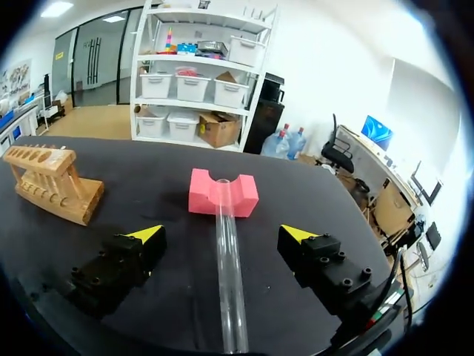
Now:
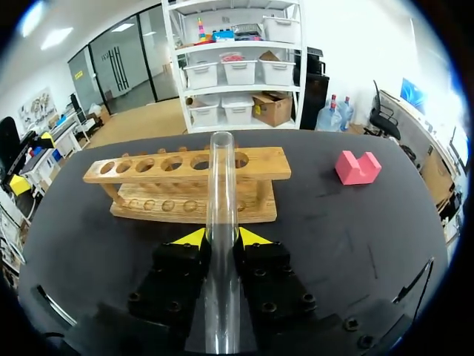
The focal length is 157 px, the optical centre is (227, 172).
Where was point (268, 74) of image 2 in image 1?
[218, 94]
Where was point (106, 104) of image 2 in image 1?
[72, 95]
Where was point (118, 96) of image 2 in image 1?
[86, 89]
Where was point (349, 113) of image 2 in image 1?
[300, 144]
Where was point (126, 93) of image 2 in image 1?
[94, 88]
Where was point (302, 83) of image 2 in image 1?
[252, 107]
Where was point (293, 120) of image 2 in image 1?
[238, 143]
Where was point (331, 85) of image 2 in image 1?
[284, 114]
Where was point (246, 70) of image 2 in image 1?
[197, 86]
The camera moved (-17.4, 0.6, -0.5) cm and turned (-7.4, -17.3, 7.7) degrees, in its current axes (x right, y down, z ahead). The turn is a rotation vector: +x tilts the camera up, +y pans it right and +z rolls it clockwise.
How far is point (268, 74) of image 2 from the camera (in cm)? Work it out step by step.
In image 1: (218, 94)
Lens distortion: too large to triangulate
Estimated depth ≈ 111.5 cm
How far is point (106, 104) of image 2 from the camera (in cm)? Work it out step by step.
In image 1: (72, 95)
Lens distortion: too large to triangulate
Estimated depth ≈ 281.3 cm
